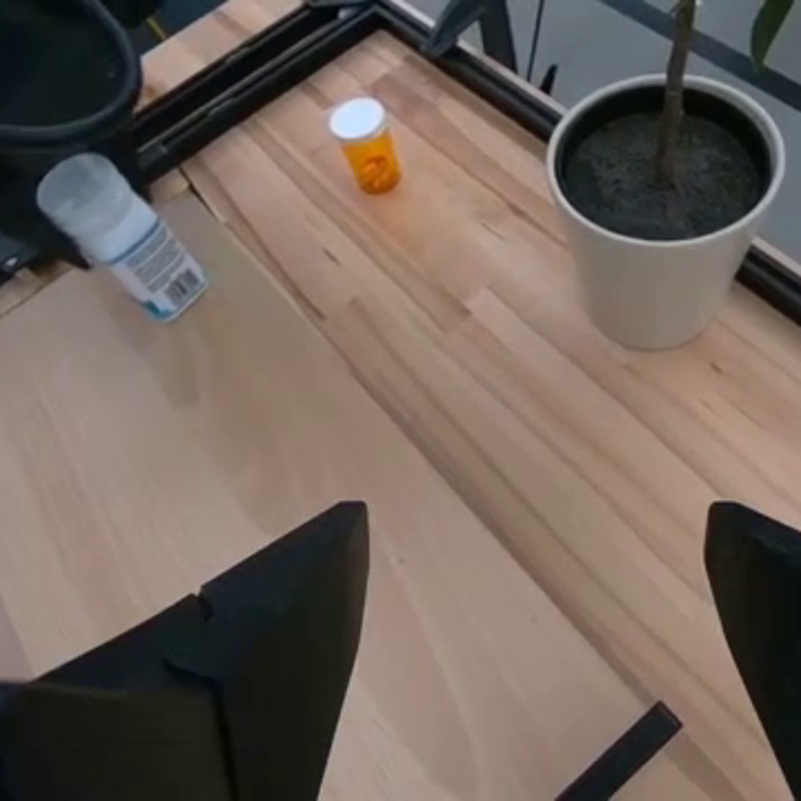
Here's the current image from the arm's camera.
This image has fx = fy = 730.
1. Drag the white bottle seen at 90,201 horizontally toward the nearest side edge of the frame. Which of its sides is at the front, left or right?
left
2. In a camera coordinate system whose z axis points into the scene, would the white bottle seen at 90,201 sit at a lower z than the orange bottle seen at 357,121?
yes
3. Drawing a vertical line through the orange bottle seen at 357,121, how many of the white bottle seen at 90,201 and the orange bottle seen at 357,121 lie strictly to its left in the picture: none or one?
one
